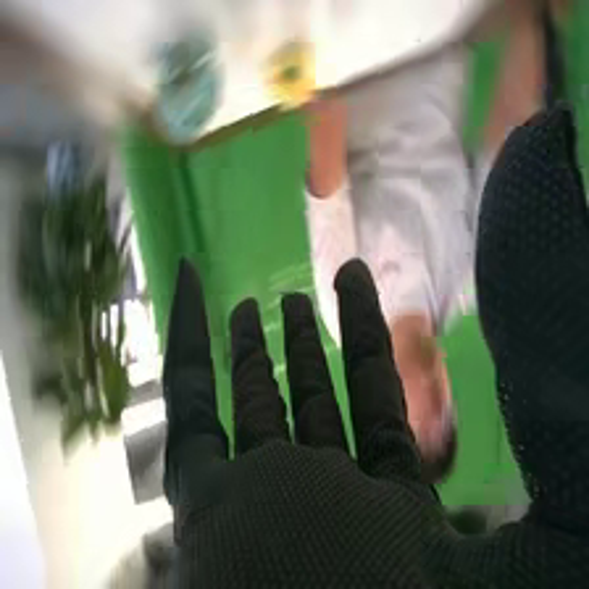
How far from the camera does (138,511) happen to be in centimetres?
290.7

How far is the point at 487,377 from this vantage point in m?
1.301

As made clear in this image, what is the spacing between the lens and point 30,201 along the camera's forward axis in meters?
1.984

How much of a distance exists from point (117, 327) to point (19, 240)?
652 mm

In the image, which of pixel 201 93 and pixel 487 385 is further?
pixel 487 385

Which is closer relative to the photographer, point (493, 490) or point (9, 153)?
point (493, 490)

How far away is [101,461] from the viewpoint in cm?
247.7

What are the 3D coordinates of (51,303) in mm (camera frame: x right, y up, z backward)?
(-1691, -43, -2021)

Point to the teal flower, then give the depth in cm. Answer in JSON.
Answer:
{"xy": [188, 85], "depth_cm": 17.5}

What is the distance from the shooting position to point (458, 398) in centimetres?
139.4

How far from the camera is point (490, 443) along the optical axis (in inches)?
53.34

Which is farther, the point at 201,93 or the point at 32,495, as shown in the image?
the point at 32,495

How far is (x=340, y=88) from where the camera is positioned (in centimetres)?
33.6

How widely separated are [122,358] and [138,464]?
4.134 ft

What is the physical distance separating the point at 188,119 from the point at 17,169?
2508mm

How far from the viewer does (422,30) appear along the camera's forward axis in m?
0.267

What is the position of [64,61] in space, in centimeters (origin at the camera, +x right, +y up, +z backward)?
(-11.8, 6.6, -15.0)

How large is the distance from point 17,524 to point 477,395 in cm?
274.7
